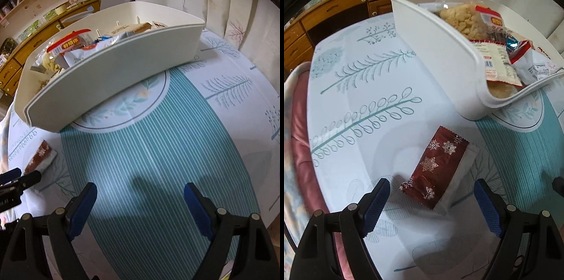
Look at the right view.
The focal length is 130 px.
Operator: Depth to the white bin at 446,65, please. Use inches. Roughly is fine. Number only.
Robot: 4
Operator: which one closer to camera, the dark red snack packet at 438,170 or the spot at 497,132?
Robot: dark red snack packet at 438,170
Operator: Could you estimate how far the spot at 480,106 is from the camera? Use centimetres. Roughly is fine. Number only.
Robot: 11
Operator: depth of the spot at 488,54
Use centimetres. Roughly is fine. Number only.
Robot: 11
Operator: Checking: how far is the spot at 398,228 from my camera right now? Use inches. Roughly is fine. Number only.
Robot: 5
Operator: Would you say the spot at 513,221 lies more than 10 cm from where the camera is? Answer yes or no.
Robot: No
